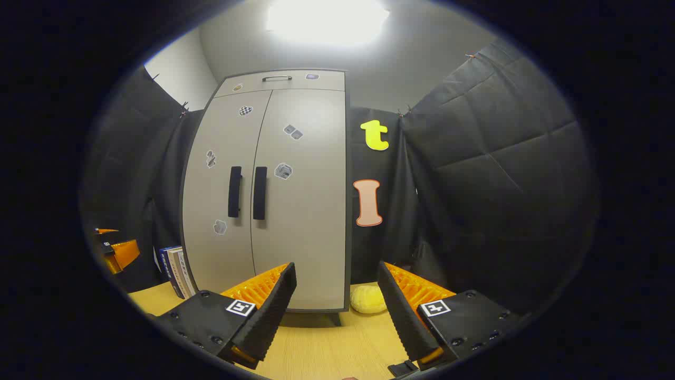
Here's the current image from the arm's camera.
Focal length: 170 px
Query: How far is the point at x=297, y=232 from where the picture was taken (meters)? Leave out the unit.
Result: 0.409
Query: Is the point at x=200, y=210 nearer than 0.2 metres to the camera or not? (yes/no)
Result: no
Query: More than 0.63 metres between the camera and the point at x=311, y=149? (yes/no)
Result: no
